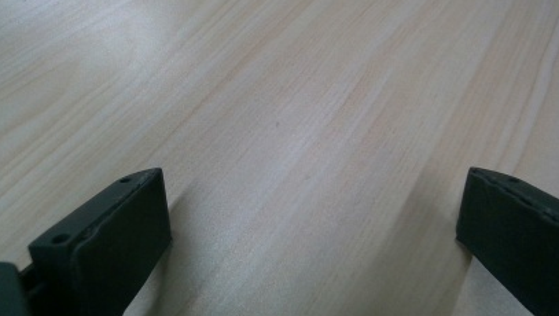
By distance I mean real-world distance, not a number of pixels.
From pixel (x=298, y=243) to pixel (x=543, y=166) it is 4 in.
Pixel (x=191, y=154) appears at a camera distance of 4 in.
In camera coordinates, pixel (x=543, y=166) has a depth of 4 in.
